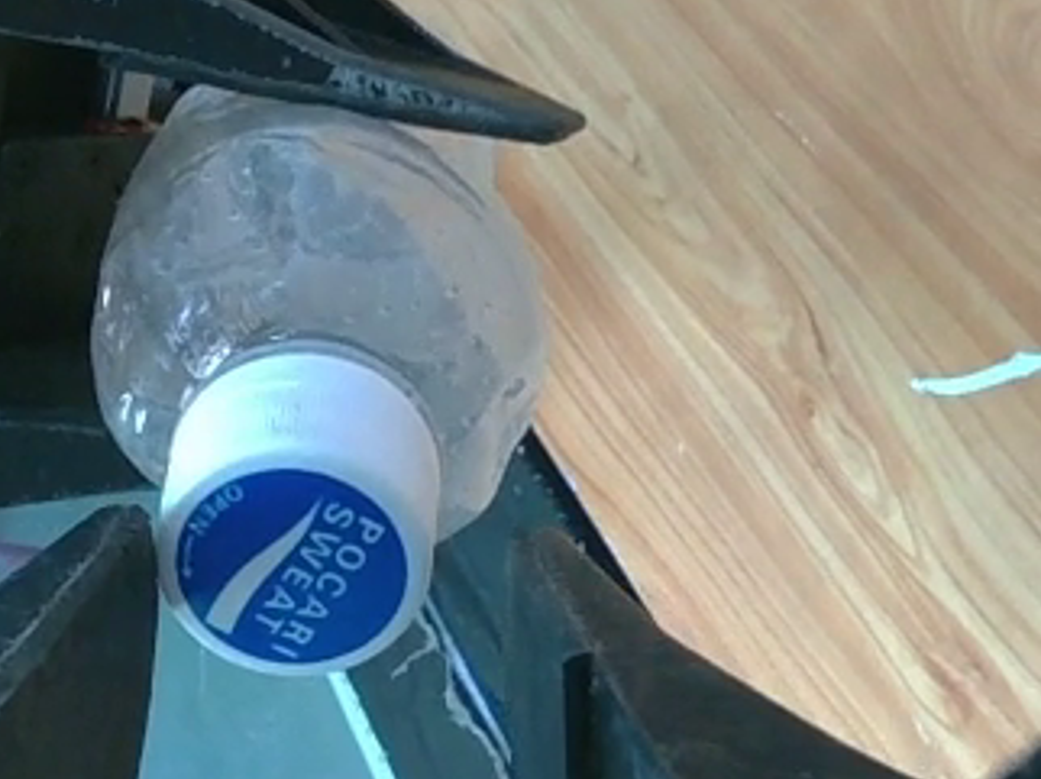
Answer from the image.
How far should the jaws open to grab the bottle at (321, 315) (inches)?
2.4 inches

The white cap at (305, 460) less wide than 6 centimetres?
yes

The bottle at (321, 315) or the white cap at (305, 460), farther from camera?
the bottle

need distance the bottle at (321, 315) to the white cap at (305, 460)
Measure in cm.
4.0 centimetres

